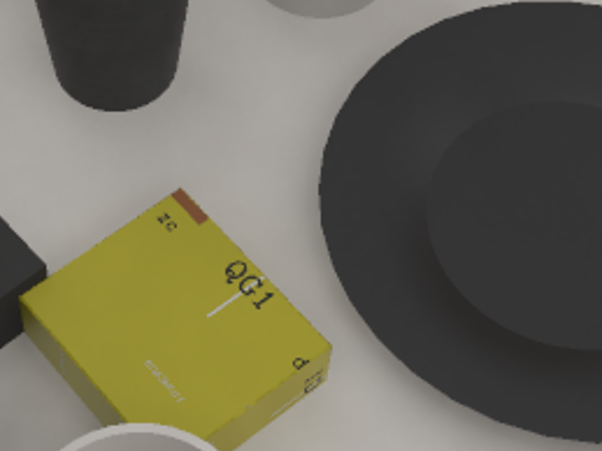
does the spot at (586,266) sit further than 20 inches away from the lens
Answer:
yes
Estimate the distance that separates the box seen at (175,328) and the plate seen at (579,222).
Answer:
Just about 6.6 inches.
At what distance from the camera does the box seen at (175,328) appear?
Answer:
I'd say 22.5 inches.
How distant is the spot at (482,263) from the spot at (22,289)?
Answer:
It's about 6.8 inches.
